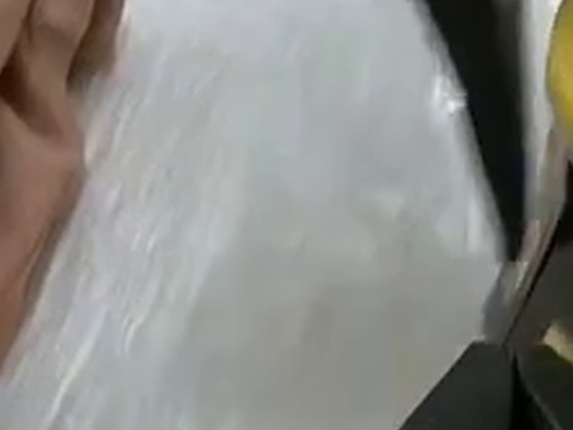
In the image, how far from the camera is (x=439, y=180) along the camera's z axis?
24.9 cm

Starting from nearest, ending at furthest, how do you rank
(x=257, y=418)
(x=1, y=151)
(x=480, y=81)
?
(x=480, y=81)
(x=257, y=418)
(x=1, y=151)

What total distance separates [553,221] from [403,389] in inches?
3.12

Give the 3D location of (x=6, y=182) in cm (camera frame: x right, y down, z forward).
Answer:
(-7.0, -0.8, 23.3)

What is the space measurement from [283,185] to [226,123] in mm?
30

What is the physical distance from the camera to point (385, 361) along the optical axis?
0.714ft

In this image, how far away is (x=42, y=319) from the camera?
23.1 cm

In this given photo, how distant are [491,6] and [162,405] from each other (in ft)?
0.425

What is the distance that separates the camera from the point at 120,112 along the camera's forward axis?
10.61 inches

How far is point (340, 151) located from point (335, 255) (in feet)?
0.120

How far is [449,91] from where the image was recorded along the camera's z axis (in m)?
0.268

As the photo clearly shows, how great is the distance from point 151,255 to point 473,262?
89mm

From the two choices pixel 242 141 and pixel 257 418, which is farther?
pixel 242 141

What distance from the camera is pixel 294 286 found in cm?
23.2

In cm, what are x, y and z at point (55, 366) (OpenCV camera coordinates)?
(-5.7, 3.8, 22.4)

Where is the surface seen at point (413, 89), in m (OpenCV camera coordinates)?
(0.042, -0.041, 0.270)

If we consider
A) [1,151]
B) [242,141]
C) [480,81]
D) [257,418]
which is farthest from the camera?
[242,141]

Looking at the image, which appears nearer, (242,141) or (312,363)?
(312,363)

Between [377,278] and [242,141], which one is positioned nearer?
[377,278]

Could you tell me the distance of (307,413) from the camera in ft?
0.692

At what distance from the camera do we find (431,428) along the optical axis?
0.077 metres

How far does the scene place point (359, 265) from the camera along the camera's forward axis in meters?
0.234

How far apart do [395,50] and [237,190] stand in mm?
75
